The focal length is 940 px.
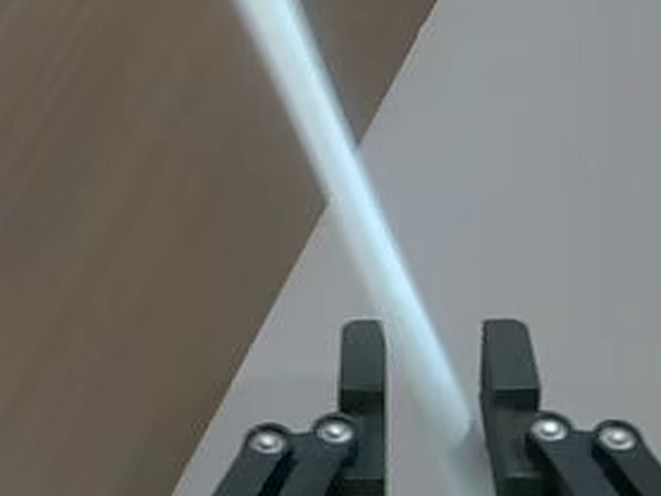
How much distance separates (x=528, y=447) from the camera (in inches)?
6.22

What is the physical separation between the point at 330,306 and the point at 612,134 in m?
0.276

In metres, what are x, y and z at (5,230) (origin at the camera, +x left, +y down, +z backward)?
(0.159, -0.010, -0.475)

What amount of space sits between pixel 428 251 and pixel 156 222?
0.898ft

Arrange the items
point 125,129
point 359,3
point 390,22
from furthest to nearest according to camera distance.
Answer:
1. point 390,22
2. point 359,3
3. point 125,129

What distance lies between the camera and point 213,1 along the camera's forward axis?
53.8cm

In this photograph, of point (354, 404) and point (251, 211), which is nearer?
point (354, 404)

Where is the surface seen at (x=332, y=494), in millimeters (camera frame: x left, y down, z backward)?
(-1, 39, -155)

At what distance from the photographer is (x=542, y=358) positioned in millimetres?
742

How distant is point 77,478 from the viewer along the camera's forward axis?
66.3 centimetres

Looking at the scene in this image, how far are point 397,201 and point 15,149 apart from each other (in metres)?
0.412

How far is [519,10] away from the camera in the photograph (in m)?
0.801

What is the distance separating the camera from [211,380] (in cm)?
78.6

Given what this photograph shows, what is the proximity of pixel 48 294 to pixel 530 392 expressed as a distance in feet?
1.348

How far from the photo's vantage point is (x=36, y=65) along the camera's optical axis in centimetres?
43.7

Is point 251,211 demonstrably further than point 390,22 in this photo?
No

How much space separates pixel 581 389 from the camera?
726mm

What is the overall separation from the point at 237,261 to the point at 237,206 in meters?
0.058

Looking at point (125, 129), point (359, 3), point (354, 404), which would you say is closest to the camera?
point (354, 404)

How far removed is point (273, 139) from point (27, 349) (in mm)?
233

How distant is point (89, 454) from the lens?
66.0 cm

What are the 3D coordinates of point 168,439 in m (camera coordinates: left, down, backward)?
(0.126, 0.149, -0.765)
